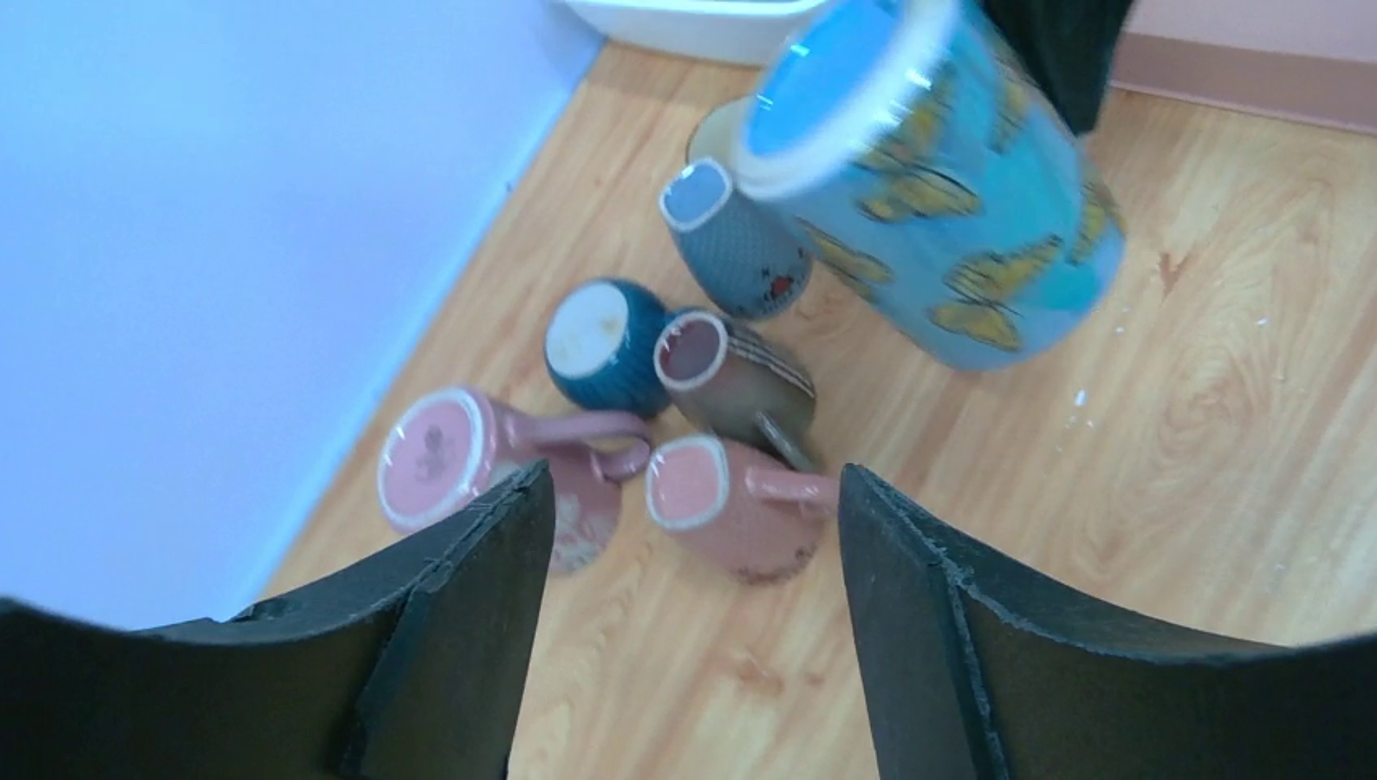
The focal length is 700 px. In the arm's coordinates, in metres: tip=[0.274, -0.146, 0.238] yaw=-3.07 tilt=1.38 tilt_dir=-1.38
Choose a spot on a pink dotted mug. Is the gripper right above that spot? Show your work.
Pink dotted mug: at (461, 439)
Spot straight below the gripper: (951, 622)
Gap right in the picture: about -0.205 m
Gap up in the picture: about 0.090 m
Picture right, in the arm's axes = (cos(yaw), sin(yaw)) = (cos(-3.07), sin(-3.07)) = (-0.997, -0.072)
Picture up, in the arm's axes = (-sin(yaw), cos(yaw)) = (0.072, -0.997)
Move = gap right * picture right + gap up * picture up = -0.205 * (-0.997, -0.072) + 0.090 * (0.072, -0.997) = (0.211, -0.075) m
Target = tip + move = (0.274, -0.146) + (0.211, -0.075) = (0.485, -0.221) m
Distance to move = sqrt(0.211^2 + (-0.075)^2) = 0.224 m
Lined up (within 0.02 m)? 0.224 >= 0.02, so no
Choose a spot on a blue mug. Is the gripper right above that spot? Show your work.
Blue mug: at (915, 166)
Spot straight below the gripper: (951, 622)
Gap right in the picture: about 0.050 m (as if seen from straight overhead; perspective puts the point's pixel left of the landing spot)
Gap up in the picture: about 0.093 m
Picture right, in the arm's axes = (cos(yaw), sin(yaw)) = (cos(-3.07), sin(-3.07)) = (-0.997, -0.072)
Picture up, in the arm's axes = (-sin(yaw), cos(yaw)) = (0.072, -0.997)
Move = gap right * picture right + gap up * picture up = 0.050 * (-0.997, -0.072) + 0.093 * (0.072, -0.997) = (-0.043, -0.096) m
Target = tip + move = (0.274, -0.146) + (-0.043, -0.096) = (0.231, -0.242) m
Distance to move = sqrt((-0.043)^2 + (-0.096)^2) = 0.105 m
Lined up (within 0.02 m)? 0.105 >= 0.02, so no
